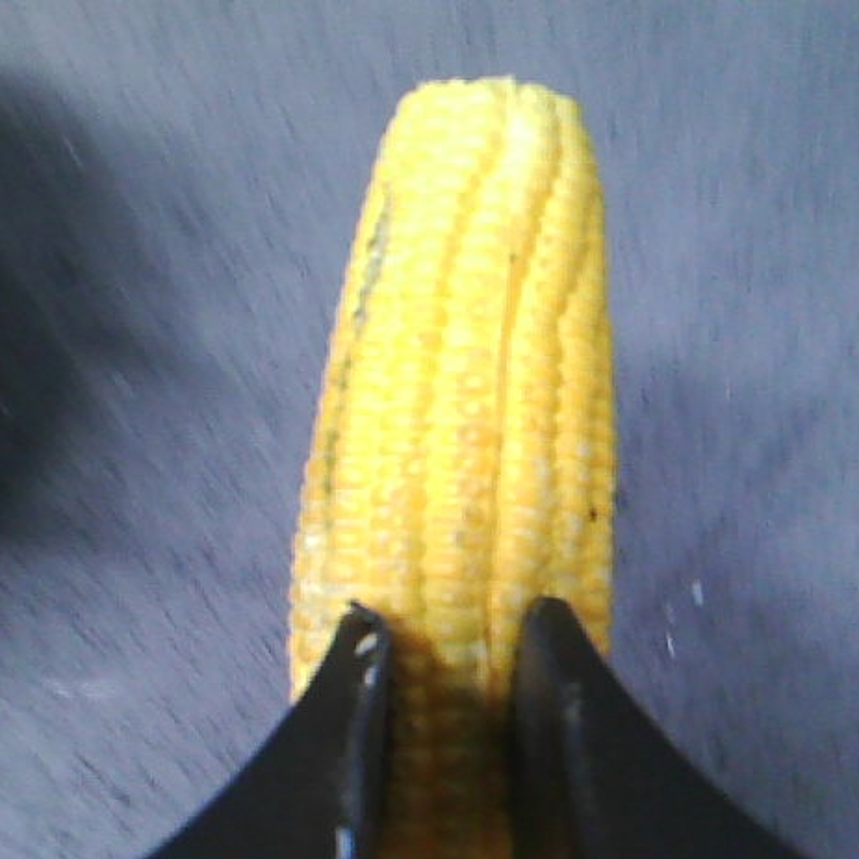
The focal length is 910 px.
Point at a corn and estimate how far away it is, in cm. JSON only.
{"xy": [461, 468], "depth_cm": 11.1}
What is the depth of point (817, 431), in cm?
30.0
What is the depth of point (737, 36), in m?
0.37
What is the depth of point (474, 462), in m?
0.11
